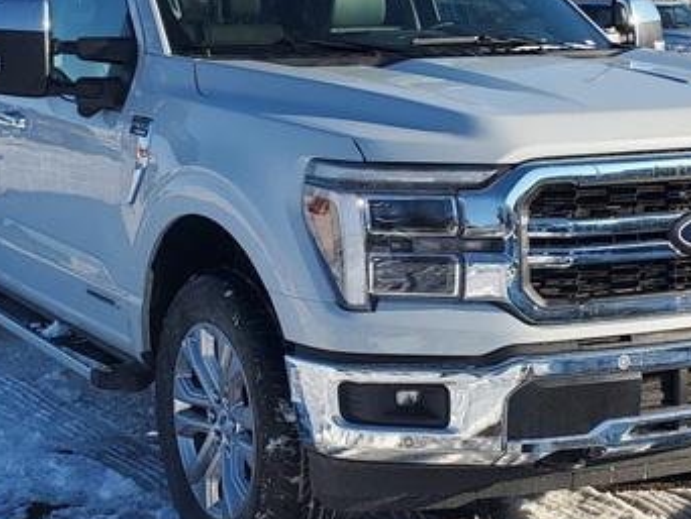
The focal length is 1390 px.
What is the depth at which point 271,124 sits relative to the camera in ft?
12.6

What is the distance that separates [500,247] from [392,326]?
34 centimetres

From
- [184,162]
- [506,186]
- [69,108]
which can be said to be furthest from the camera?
[69,108]

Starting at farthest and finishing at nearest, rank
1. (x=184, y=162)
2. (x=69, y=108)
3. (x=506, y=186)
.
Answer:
(x=69, y=108) > (x=184, y=162) > (x=506, y=186)

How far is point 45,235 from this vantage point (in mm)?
5286

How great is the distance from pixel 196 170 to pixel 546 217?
1.10 m

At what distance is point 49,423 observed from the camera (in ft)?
18.4

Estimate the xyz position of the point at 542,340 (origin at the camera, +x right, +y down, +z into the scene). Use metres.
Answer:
(0.50, 0.21, 3.56)

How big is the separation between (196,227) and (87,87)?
0.74m

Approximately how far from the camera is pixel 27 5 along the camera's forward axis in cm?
466

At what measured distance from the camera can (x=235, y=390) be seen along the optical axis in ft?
13.1

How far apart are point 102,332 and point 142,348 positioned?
37 centimetres

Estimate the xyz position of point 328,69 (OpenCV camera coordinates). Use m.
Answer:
(-0.05, -0.59, 4.28)

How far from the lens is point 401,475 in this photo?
363 centimetres

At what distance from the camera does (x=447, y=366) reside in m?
3.53

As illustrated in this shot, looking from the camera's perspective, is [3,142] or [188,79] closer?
[188,79]

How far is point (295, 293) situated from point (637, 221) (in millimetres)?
915

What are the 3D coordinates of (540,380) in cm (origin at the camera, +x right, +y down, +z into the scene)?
(49, 31, 352)

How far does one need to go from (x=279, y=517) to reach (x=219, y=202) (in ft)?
2.94

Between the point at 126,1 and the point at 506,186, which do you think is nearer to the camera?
the point at 506,186

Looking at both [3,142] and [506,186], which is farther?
[3,142]

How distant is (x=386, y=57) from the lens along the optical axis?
454cm

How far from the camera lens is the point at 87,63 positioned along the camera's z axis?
4.93 m
